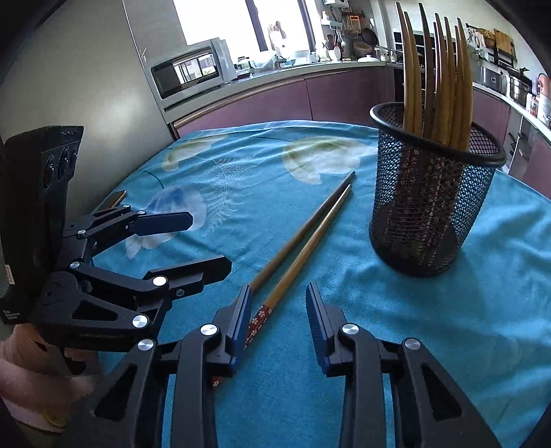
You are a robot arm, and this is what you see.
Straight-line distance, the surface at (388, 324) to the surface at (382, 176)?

91mm

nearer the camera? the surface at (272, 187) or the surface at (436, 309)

the surface at (436, 309)

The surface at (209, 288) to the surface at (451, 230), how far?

178mm

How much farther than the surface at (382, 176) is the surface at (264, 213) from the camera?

93mm

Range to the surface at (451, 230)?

93mm

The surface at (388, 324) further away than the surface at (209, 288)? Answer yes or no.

no

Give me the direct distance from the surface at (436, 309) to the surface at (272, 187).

199mm

